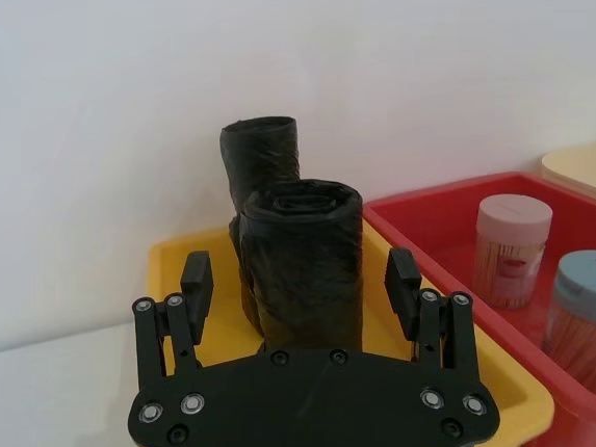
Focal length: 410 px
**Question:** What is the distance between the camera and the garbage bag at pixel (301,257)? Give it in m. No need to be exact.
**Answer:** 0.14

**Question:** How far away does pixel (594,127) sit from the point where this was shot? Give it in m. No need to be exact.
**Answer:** 0.48

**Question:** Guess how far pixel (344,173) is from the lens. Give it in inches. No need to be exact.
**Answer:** 15

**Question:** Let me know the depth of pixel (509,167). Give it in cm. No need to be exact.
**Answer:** 45

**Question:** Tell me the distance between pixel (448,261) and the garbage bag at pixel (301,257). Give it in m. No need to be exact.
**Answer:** 0.29

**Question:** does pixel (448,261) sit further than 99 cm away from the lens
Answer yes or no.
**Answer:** No.

